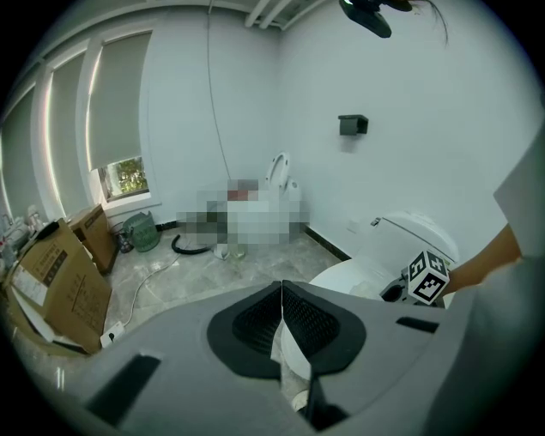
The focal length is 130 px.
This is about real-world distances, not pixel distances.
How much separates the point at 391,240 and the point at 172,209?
1.90m

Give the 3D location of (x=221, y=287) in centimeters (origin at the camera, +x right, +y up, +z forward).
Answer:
(-35.6, -47.5, 80.1)

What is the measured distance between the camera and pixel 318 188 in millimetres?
1110

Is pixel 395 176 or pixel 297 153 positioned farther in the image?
pixel 297 153

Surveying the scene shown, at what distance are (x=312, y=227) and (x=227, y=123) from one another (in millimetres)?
1450

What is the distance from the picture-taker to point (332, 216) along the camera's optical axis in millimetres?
1049

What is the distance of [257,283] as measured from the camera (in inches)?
33.22

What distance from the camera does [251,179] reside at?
5.276 feet

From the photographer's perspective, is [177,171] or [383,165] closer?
[383,165]

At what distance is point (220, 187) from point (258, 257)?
0.97 metres

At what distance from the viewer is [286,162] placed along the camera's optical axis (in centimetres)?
90.9

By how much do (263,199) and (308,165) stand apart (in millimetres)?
543

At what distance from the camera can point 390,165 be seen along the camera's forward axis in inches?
22.43

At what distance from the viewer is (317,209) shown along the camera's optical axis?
1.19 meters

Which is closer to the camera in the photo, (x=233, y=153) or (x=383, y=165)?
(x=383, y=165)

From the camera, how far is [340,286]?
38.5cm

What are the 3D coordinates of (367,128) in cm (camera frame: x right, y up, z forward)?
(60.5, 57.7, 61.1)

